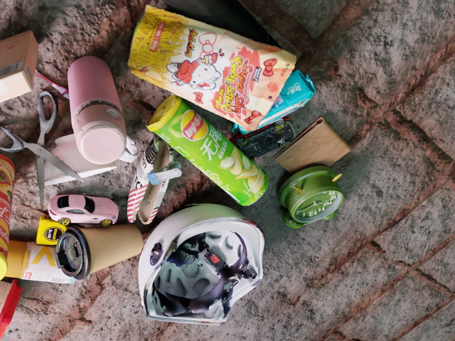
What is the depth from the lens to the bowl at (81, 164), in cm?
67.8
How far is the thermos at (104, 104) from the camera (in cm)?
57.5
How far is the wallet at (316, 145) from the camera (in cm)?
81.4
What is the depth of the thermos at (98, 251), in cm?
77.8
